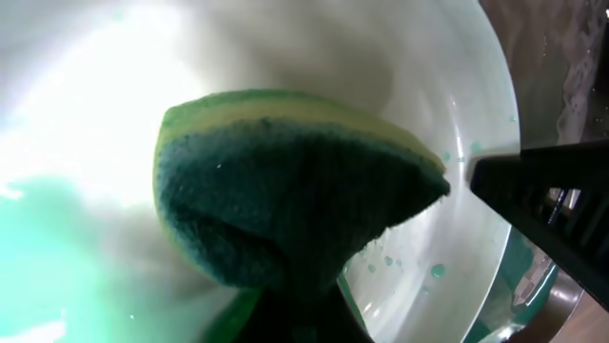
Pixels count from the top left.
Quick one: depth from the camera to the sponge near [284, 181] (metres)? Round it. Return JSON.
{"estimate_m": 0.07}
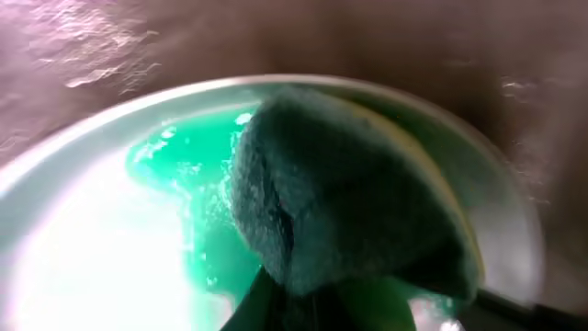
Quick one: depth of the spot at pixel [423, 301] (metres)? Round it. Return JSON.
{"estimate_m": 0.12}
